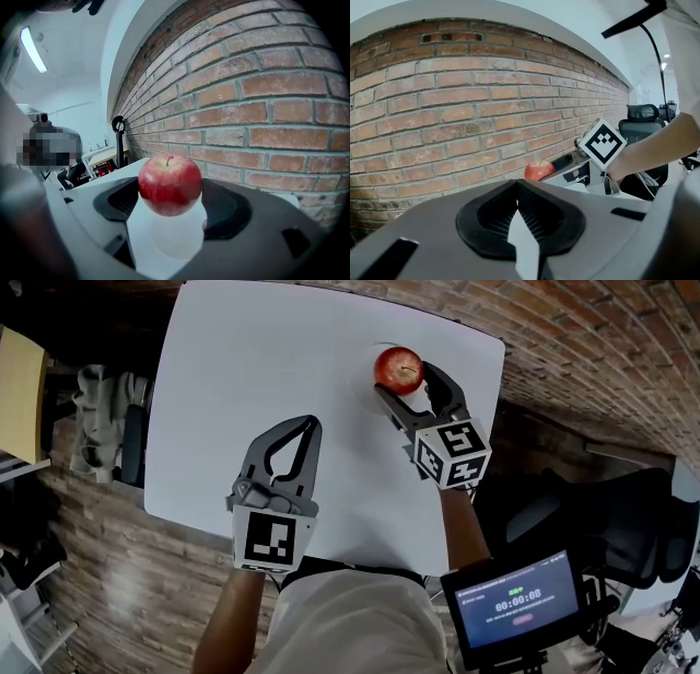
**Depth check: which is nearer the camera, the apple at (538, 170) or pixel (538, 112)?
Options: the apple at (538, 170) | pixel (538, 112)**
the apple at (538, 170)

**Camera-wise, pixel (426, 108) or pixel (479, 182), which is closer?
Options: pixel (426, 108) | pixel (479, 182)**
pixel (426, 108)

**Pixel (481, 92) is how far from the camera?
Options: 1537 mm | 547 mm | 917 mm | 326 mm**
326 mm

**In three-dimensional space, how far apart are the apple at (538, 170) and pixel (481, 92)?
Options: 618 mm | 153 mm | 76 mm | 307 mm**
307 mm

